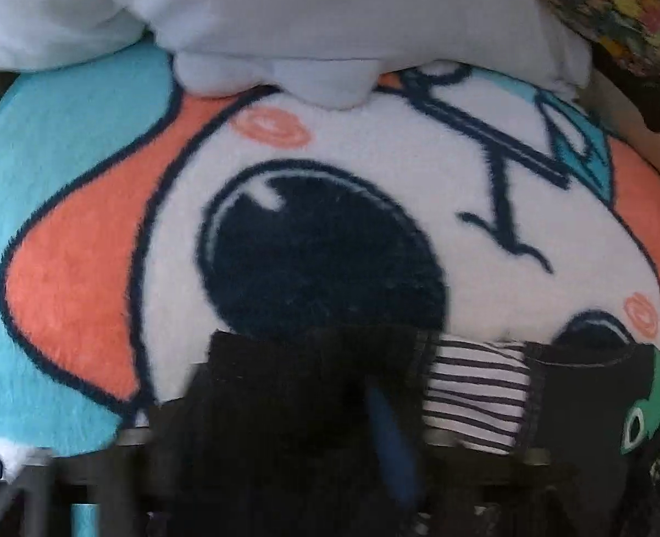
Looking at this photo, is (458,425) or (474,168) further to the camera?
(474,168)

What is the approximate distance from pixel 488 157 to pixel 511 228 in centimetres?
3.1

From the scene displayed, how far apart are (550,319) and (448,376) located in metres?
0.061

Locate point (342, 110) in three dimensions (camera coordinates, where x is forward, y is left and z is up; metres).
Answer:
(0.126, -0.006, 0.064)

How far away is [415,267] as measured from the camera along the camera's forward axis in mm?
121

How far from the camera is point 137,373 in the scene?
0.351 feet

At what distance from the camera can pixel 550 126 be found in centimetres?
13.5

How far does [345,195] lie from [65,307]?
12.1 centimetres

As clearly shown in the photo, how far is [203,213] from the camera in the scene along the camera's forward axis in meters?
0.115

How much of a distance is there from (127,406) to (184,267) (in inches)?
2.37

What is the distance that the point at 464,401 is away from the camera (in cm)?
10.6

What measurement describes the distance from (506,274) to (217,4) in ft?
0.516

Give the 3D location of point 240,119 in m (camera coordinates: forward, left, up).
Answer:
(0.122, 0.034, 0.060)

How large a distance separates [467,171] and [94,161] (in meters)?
0.157

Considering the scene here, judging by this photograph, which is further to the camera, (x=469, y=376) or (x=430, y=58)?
(x=430, y=58)

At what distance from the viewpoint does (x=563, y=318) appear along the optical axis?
124 millimetres

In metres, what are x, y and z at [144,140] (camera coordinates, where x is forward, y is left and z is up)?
(0.116, 0.074, 0.054)

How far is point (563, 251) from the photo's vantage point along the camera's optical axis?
0.128 m

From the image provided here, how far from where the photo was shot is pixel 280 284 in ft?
0.376

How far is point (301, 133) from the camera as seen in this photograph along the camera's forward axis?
123 millimetres

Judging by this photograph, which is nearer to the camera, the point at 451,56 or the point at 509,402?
the point at 509,402
